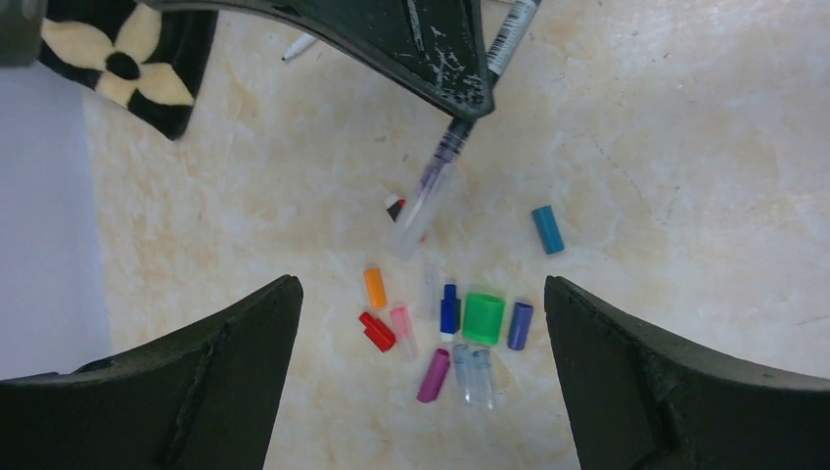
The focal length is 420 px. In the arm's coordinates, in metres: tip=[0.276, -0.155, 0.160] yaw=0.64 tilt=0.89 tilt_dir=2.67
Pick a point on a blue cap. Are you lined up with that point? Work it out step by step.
Blue cap: at (543, 214)
Where the gripper would land, going straight down: (531, 245)
Offset right in the image ≈ 0.009 m
Offset up in the image ≈ 0.021 m
Image right, in the arm's axes = (cos(yaw), sin(yaw)) = (cos(0.64), sin(0.64)) = (0.802, 0.597)
Image up, in the arm's axes = (-sin(yaw), cos(yaw)) = (-0.597, 0.802)
Move = offset right × image right + offset up × image up = 0.009 × (0.802, 0.597) + 0.021 × (-0.597, 0.802) = (-0.005, 0.022) m
Goal = tip + move = (0.276, -0.155) + (-0.005, 0.022) = (0.271, -0.133) m
Length of the move = √((-0.005)² + 0.022²) = 0.023 m
Lined up (within 0.02 m)? 0.023 ≥ 0.02, so no
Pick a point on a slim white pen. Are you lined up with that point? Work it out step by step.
Slim white pen: at (300, 44)
Where the gripper would land, going straight down: (531, 245)
Offset right in the image ≈ -0.192 m
Offset up in the image ≈ 0.156 m
Image right, in the arm's axes = (cos(yaw), sin(yaw)) = (cos(0.64), sin(0.64)) = (0.802, 0.597)
Image up, in the arm's axes = (-sin(yaw), cos(yaw)) = (-0.597, 0.802)
Move = offset right × image right + offset up × image up = -0.192 × (0.802, 0.597) + 0.156 × (-0.597, 0.802) = (-0.247, 0.010) m
Goal = tip + move = (0.276, -0.155) + (-0.247, 0.010) = (0.029, -0.145) m
Length of the move = √((-0.247)² + 0.010²) = 0.247 m
Lined up (within 0.02 m)? 0.247 ≥ 0.02, so no
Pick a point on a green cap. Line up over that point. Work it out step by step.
Green cap: at (485, 305)
Where the gripper would land, going straight down: (531, 245)
Offset right in the image ≈ -0.025 m
Offset up in the image ≈ -0.040 m
Image right, in the arm's axes = (cos(yaw), sin(yaw)) = (cos(0.64), sin(0.64)) = (0.802, 0.597)
Image up, in the arm's axes = (-sin(yaw), cos(yaw)) = (-0.597, 0.802)
Move = offset right × image right + offset up × image up = -0.025 × (0.802, 0.597) + (-0.040) × (-0.597, 0.802) = (0.004, -0.047) m
Goal = tip + move = (0.276, -0.155) + (0.004, -0.047) = (0.280, -0.202) m
Length of the move = √(0.004² + (-0.047)²) = 0.047 m
Lined up before moving (within 0.02 m)? 0.047 ≥ 0.02, so no
